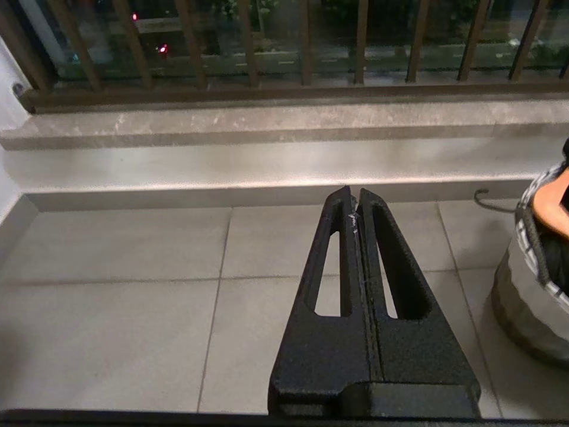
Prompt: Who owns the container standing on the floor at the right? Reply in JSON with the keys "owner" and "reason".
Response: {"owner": null, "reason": "The photo doesn't show who owns it, so I can't tell."}

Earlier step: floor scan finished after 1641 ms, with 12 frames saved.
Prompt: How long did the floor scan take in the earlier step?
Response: The floor scan took 1641 ms.

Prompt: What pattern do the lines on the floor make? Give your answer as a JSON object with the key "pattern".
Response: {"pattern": "a grid of rectangular tiles"}

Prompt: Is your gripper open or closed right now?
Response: My gripper is closed, with its two fingers together.

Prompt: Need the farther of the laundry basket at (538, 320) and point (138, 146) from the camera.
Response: Point (138, 146), I'd say.

